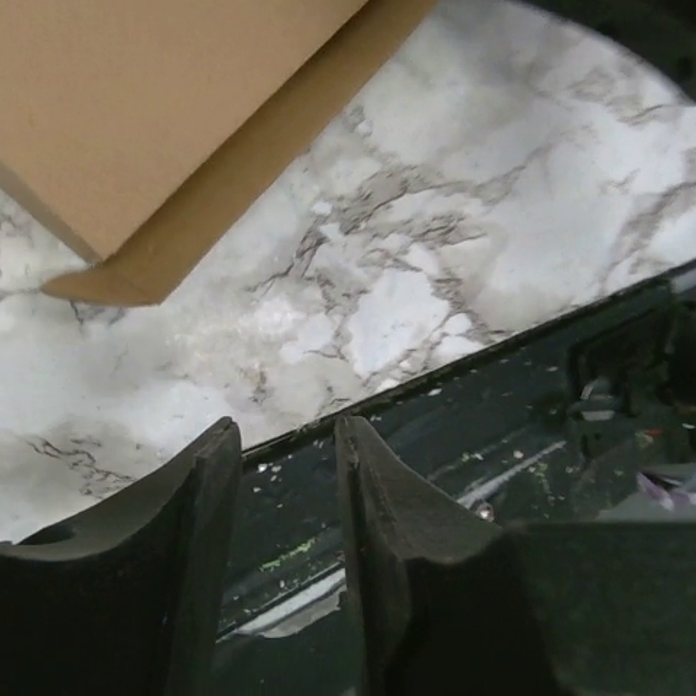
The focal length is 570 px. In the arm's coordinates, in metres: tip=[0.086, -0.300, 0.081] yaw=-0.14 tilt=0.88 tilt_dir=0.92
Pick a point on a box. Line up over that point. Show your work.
Box: pixel (134, 122)
Where the gripper would land: (196, 383)
Offset right in the picture ≈ -0.028 m
Offset up in the picture ≈ 0.081 m
Picture right, in the arm's axes = (cos(yaw), sin(yaw)) = (cos(-0.14), sin(-0.14)) = (0.990, -0.140)
Picture up, in the arm's axes = (-sin(yaw), cos(yaw)) = (0.140, 0.990)
Move = offset right × picture right + offset up × picture up = -0.028 × (0.990, -0.140) + 0.081 × (0.140, 0.990) = (-0.016, 0.084) m
New position = tip + move = (0.086, -0.300) + (-0.016, 0.084) = (0.070, -0.216) m
Distance to move = √((-0.016)² + 0.084²) = 0.086 m
Already lined up (within 0.02 m)? 0.086 ≥ 0.02, so no
